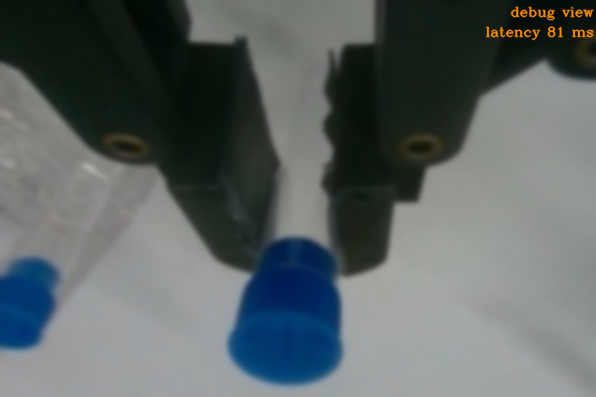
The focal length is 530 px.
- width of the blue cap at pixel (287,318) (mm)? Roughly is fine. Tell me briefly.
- roughly 12 mm
